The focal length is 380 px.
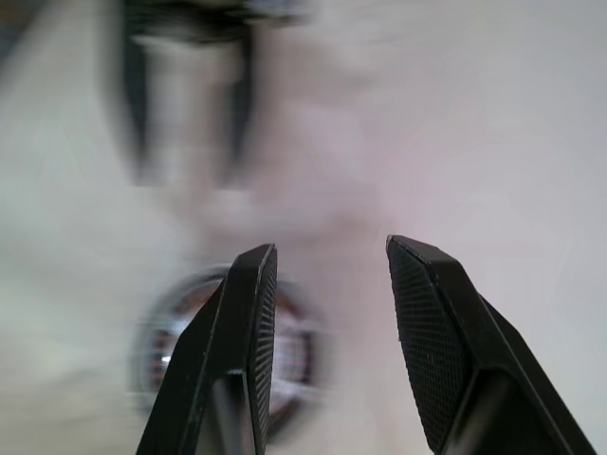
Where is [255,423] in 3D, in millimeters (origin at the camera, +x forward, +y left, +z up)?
(64, 7, -34)

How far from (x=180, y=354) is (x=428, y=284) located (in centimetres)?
4.7

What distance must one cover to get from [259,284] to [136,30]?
145 millimetres

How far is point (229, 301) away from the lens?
70 mm

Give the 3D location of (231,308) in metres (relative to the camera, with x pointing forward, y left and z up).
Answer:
(0.069, 0.012, -0.015)

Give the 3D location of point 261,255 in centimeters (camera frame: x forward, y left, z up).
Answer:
(8.4, 0.8, -0.6)

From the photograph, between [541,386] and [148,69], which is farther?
[148,69]

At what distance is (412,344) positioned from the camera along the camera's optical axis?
0.083m

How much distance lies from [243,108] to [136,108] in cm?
4.9

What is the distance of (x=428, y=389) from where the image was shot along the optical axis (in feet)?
0.241

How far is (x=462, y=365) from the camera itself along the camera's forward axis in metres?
0.061

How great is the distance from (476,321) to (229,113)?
0.155 metres

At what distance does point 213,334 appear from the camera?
64 mm

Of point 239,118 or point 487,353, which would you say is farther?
point 239,118

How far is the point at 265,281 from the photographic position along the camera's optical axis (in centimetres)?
7.7

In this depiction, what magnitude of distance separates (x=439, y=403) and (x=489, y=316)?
0.019 meters

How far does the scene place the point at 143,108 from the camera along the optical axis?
173 mm

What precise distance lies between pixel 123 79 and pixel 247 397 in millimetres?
159

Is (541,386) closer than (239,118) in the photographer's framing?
Yes

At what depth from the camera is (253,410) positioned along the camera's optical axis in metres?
0.063

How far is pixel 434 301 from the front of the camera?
69 mm
